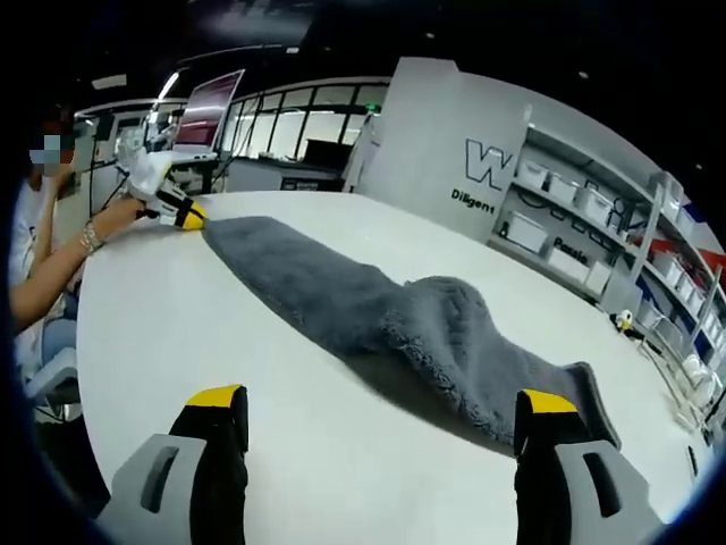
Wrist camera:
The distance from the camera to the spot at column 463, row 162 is 8 ft.
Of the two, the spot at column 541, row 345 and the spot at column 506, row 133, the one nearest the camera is the spot at column 541, row 345.
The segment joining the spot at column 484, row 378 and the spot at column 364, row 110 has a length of 14 ft.
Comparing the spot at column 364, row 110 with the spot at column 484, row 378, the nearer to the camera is the spot at column 484, row 378.
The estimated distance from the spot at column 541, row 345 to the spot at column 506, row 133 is 9 ft.
